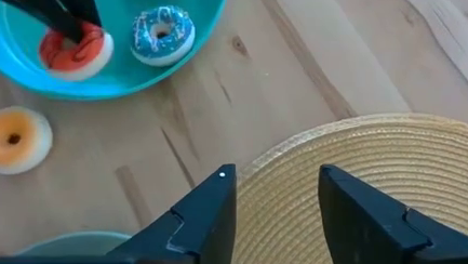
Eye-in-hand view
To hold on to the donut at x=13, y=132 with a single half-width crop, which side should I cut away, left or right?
right
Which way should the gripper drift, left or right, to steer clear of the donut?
right
